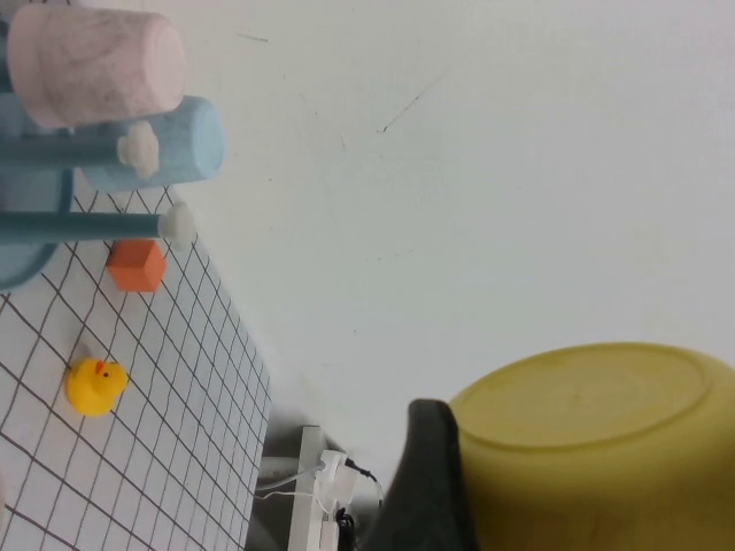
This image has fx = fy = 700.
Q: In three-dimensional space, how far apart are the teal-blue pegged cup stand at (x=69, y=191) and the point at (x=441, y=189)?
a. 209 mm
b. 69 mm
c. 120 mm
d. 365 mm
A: d
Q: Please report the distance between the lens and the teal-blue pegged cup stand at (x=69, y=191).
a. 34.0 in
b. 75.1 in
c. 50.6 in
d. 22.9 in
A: d
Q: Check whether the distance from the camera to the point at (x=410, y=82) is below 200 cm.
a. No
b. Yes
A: b
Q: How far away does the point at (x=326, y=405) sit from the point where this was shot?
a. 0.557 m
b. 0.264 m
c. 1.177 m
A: c
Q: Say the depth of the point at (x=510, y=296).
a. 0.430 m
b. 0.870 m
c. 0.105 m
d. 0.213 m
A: b
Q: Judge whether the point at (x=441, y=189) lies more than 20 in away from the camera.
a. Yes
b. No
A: a
